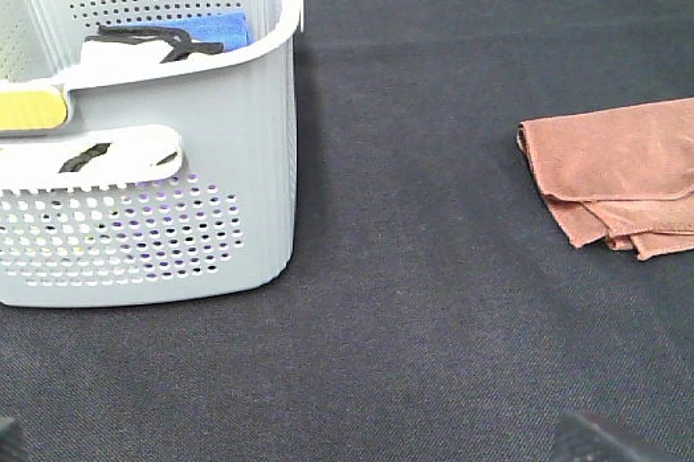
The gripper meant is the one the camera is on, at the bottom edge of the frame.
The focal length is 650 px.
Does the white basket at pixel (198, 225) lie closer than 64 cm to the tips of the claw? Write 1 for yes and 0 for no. 1
